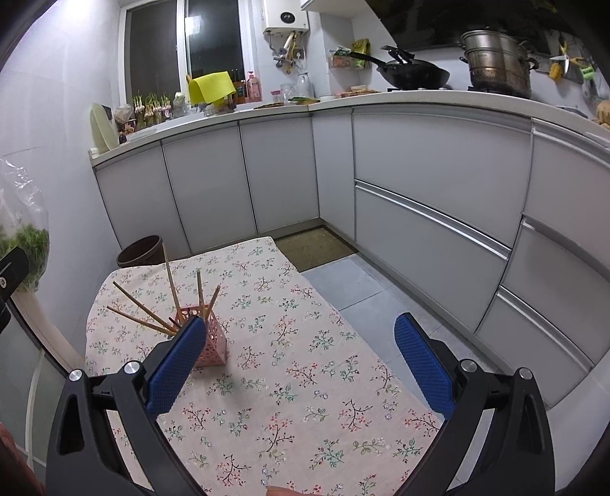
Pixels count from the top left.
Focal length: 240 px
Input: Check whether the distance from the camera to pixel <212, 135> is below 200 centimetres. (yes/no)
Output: yes
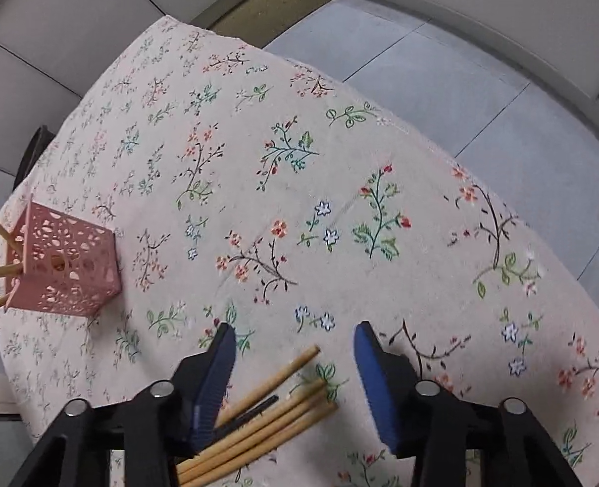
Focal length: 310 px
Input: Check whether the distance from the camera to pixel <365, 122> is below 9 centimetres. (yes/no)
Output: no
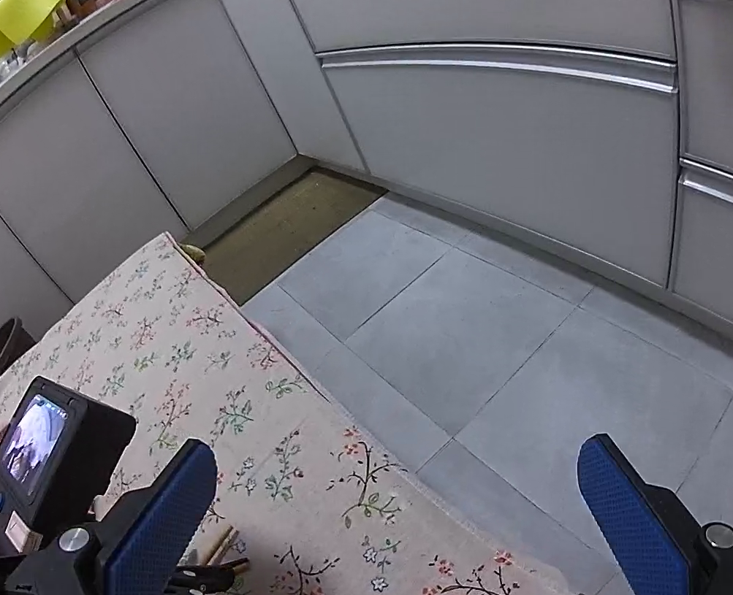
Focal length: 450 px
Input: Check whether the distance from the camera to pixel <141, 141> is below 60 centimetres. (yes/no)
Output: no
